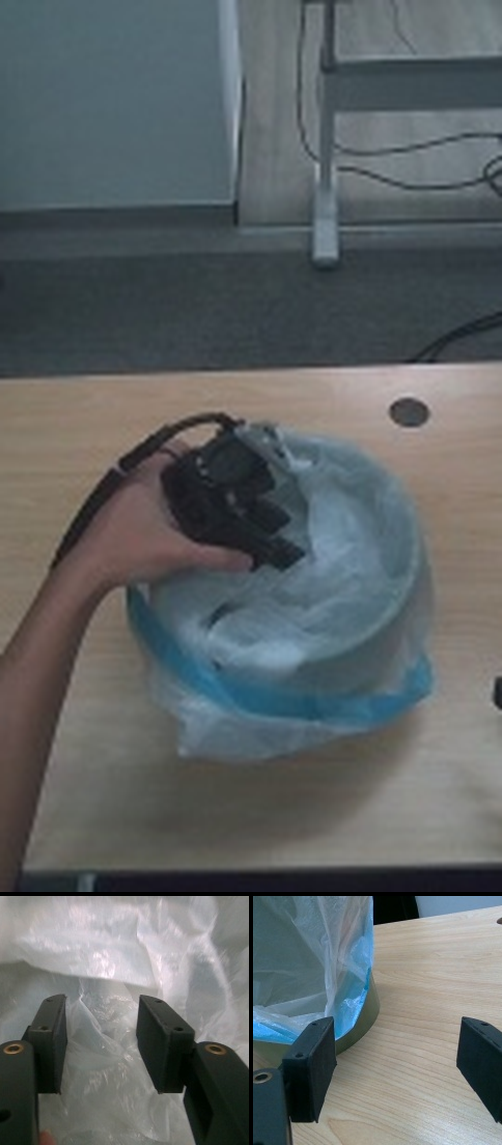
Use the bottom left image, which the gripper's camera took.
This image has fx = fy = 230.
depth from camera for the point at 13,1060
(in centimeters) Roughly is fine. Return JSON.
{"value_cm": 7}

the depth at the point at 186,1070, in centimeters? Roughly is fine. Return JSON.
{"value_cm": 9}

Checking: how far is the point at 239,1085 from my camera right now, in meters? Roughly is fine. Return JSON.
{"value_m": 0.07}

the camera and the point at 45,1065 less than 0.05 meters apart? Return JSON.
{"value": false}

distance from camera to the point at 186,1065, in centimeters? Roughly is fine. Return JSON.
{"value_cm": 9}

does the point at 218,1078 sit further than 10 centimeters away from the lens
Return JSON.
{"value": false}

